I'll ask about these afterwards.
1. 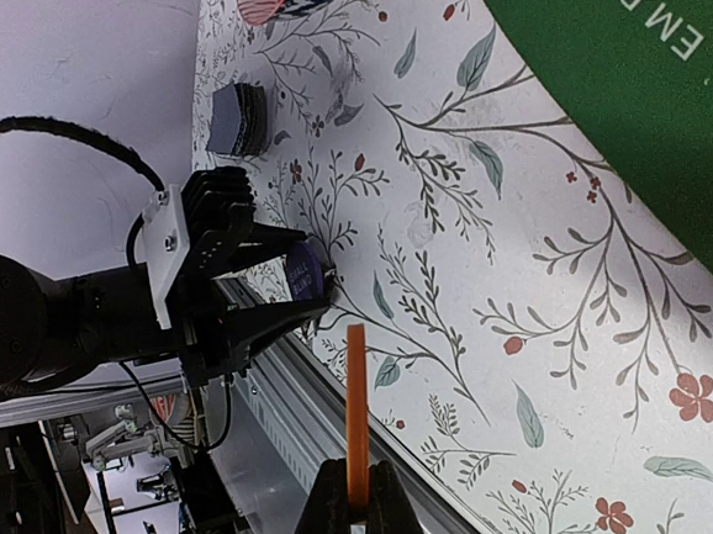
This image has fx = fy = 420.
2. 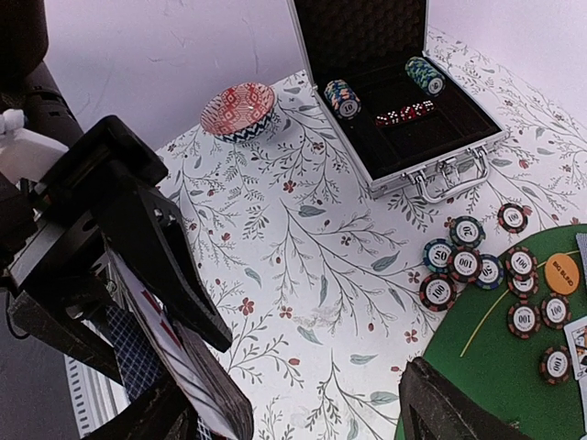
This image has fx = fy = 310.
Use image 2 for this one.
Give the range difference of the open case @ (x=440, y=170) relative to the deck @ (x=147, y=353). approx. 0.235 meters
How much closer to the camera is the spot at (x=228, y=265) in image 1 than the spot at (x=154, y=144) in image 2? 0.296 meters
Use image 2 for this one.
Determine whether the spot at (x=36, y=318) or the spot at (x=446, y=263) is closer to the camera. the spot at (x=36, y=318)
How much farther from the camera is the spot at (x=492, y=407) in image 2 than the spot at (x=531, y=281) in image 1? 0.063 meters
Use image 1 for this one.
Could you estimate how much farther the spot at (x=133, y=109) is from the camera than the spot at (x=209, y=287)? approx. 0.333 meters
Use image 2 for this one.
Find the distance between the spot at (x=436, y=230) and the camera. approx. 0.326 meters
